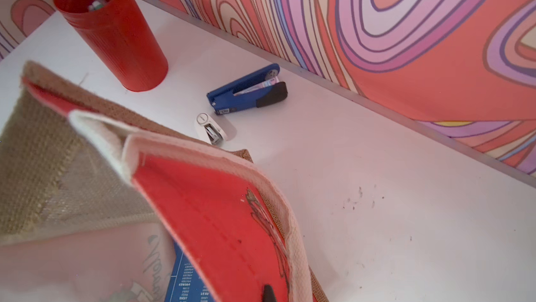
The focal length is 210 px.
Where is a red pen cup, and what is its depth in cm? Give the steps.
Position in the image: (114, 29)
Opposite edges: (92, 49), (138, 8)
Span in the image = √((138 - 92)² + (49 - 8)²) = 62 px
True span ≈ 10.1 cm
Distance from the camera = focal length · true span / span in the image = 210 · 10.1 / 62 = 34.2 cm
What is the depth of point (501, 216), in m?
0.357
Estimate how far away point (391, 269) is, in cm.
33.6
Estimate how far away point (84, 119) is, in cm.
8.4
